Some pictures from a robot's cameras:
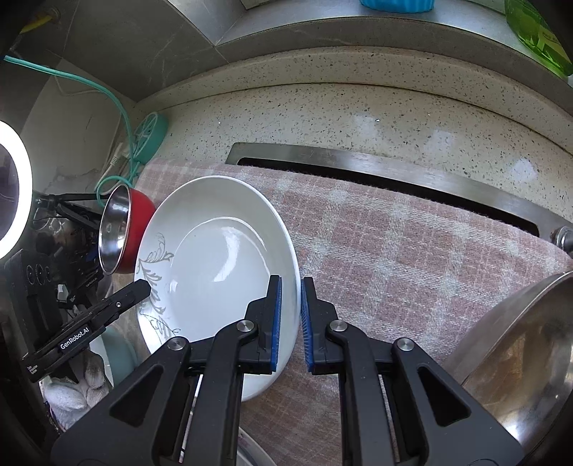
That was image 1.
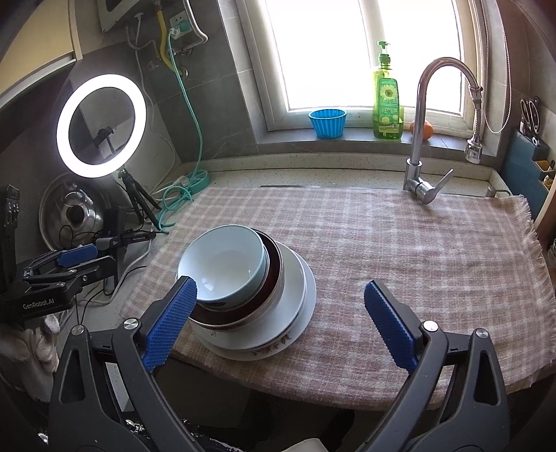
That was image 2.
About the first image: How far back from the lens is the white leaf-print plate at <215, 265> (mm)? 183 millimeters.
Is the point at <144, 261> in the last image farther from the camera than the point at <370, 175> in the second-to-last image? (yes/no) Yes.
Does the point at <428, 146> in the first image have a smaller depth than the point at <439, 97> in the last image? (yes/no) Yes.
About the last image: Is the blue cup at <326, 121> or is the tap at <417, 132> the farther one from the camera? The blue cup.
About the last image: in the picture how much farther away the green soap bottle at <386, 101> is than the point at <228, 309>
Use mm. 244 millimeters.
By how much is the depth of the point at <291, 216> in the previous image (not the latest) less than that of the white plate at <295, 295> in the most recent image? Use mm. 89 millimeters.
